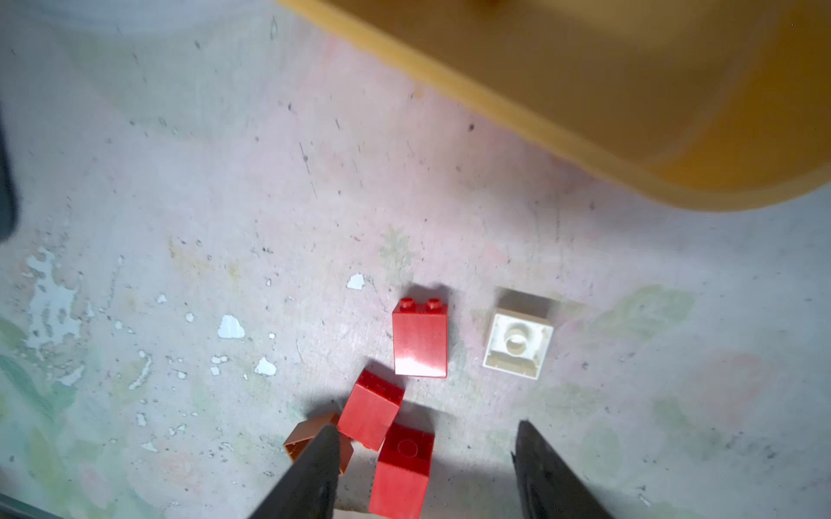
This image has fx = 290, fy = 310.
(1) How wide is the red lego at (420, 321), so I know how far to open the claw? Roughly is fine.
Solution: approximately 32 millimeters
